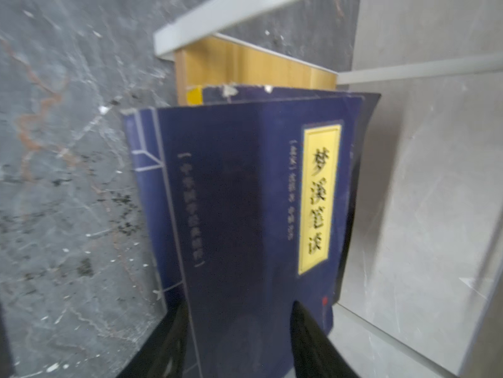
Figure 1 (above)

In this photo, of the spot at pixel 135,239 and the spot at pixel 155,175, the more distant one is the spot at pixel 135,239.
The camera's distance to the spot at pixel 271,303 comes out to 13.2 cm.
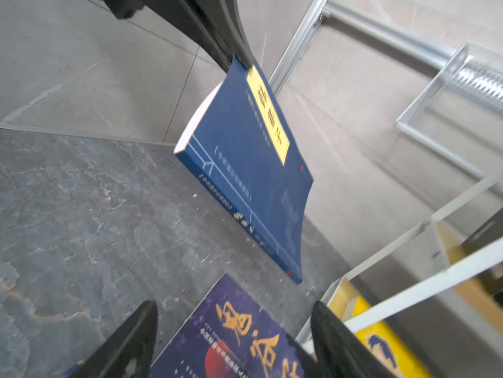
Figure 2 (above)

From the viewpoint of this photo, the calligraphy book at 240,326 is 24.3 cm away.
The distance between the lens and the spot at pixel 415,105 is 41.3 cm.
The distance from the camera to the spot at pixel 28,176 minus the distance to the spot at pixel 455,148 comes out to -20.1 cm.
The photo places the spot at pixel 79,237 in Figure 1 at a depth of 12.6 cm.
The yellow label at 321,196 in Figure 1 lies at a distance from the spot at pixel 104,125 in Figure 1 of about 14.2 cm.
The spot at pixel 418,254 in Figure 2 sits 49.2 cm from the camera.
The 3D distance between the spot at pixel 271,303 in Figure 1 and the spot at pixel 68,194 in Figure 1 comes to 13.5 cm.
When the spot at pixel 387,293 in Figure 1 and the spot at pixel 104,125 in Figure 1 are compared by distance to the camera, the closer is the spot at pixel 104,125 in Figure 1.
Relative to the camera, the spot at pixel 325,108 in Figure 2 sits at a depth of 59.6 cm.
